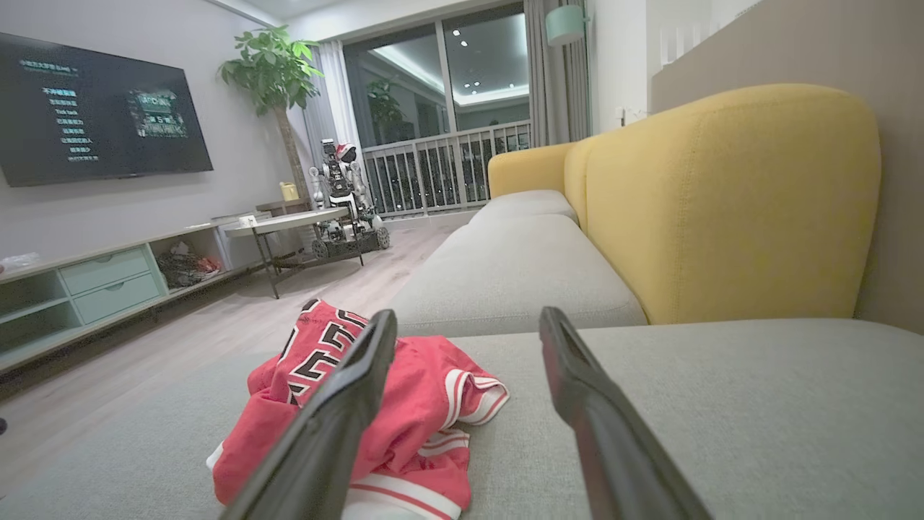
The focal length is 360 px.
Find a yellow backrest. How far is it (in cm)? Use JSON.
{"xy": [733, 188], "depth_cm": 52.6}
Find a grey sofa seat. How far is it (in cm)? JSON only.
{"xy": [521, 264], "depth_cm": 88.4}
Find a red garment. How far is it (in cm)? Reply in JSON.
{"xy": [441, 391], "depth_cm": 29.2}
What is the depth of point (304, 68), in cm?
319.7
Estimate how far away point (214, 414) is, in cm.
42.7
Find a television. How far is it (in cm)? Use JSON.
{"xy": [97, 110], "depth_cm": 196.7}
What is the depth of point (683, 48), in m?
1.51
